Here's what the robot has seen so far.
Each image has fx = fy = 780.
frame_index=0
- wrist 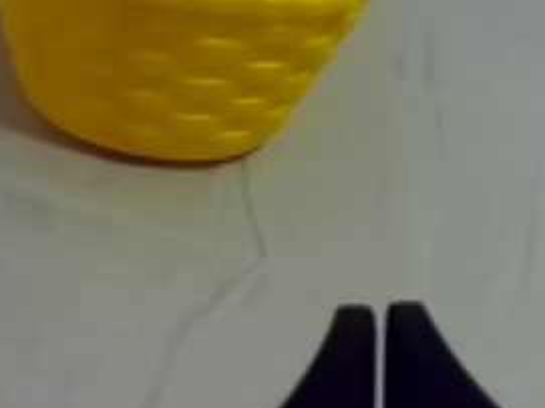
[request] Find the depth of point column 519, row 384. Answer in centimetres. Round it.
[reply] 35 cm
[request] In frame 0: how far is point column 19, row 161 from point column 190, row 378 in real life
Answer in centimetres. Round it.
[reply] 15 cm
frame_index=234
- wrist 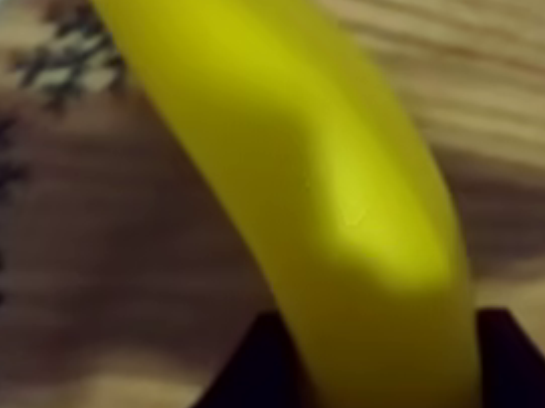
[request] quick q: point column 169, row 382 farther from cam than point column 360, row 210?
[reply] yes
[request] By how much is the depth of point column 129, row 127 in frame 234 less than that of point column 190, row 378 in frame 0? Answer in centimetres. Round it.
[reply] 16 cm
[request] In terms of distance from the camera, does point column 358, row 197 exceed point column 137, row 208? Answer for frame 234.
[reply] no
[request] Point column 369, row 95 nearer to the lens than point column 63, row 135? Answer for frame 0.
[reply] no
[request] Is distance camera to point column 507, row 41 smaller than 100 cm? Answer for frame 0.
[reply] yes
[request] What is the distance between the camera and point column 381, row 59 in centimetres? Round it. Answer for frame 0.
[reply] 53 cm
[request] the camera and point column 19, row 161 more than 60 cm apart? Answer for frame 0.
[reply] no
